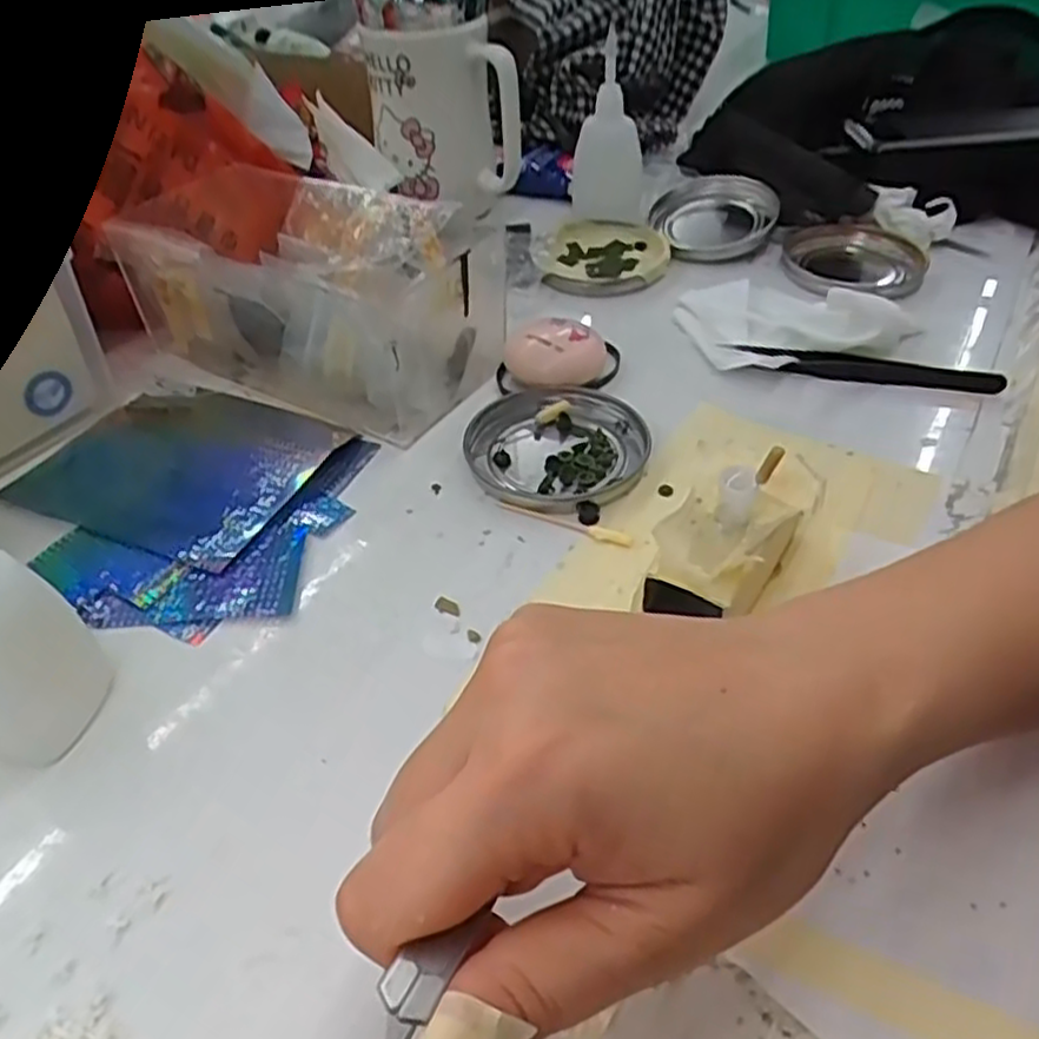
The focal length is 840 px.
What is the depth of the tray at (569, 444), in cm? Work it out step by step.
Edge pixels: (462, 448), (651, 448)
Real span: about 8.3 cm
Span in pixels = 651 - 462 = 189 px
Depth = focal length * real span / span in pixels = 840 * 8.3 / 189 = 36.9 cm
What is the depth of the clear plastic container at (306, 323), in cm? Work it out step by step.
Edge pixels: (105, 243), (506, 321)
Real span: about 20.3 cm
Span in pixels = sqrt((506 - 105)^2 + (321 - 243)^2) = 409 px
Depth = focal length * real span / span in pixels = 840 * 20.3 / 409 = 41.7 cm
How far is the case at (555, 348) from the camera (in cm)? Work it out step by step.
Edge pixels: (503, 353), (607, 353)
Real span: about 5.1 cm
Span in pixels = 607 - 503 = 104 px
Depth = focal length * real span / span in pixels = 840 * 5.1 / 104 = 41.2 cm
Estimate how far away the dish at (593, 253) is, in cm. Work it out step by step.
Edge pixels: (531, 254), (671, 254)
Real span: about 8.3 cm
Span in pixels = 671 - 531 = 140 px
Depth = focal length * real span / span in pixels = 840 * 8.3 / 140 = 49.8 cm
